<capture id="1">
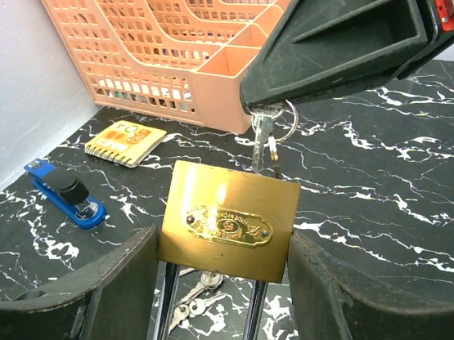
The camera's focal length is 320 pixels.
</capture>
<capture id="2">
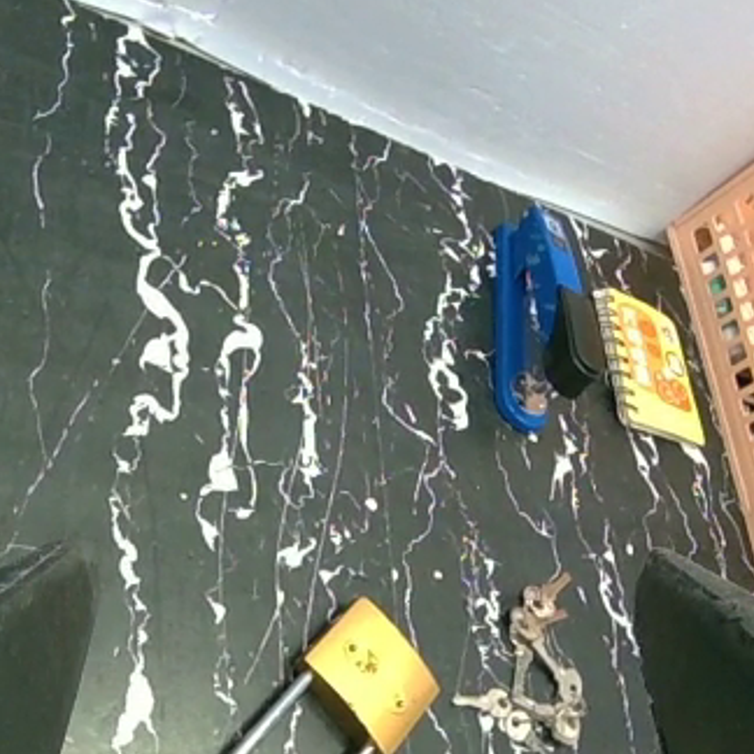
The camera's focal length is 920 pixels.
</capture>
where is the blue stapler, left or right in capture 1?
Left

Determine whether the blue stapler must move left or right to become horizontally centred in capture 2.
Left

